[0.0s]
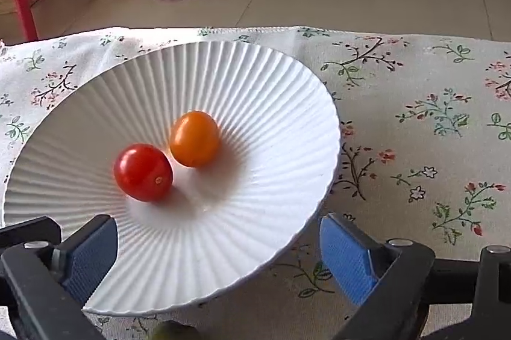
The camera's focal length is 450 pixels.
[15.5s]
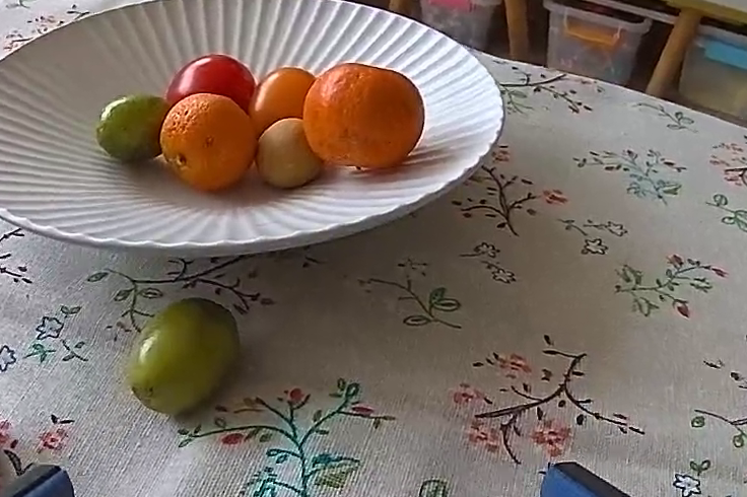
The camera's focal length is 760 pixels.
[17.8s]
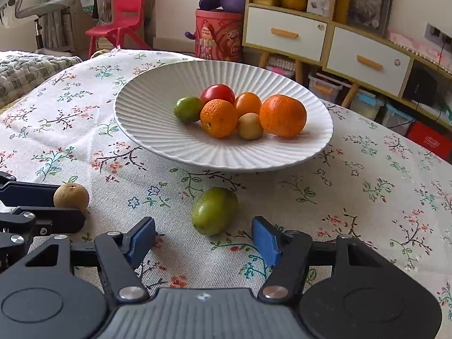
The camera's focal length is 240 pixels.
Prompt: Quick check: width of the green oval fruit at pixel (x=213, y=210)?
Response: About 3.4 centimeters

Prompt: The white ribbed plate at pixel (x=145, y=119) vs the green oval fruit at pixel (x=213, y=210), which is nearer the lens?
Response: The green oval fruit

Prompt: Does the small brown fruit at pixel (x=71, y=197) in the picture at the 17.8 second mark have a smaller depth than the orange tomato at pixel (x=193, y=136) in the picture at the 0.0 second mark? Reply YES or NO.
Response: YES

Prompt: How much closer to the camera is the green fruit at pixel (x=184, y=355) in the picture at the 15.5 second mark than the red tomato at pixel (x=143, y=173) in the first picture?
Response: 6.0 centimeters

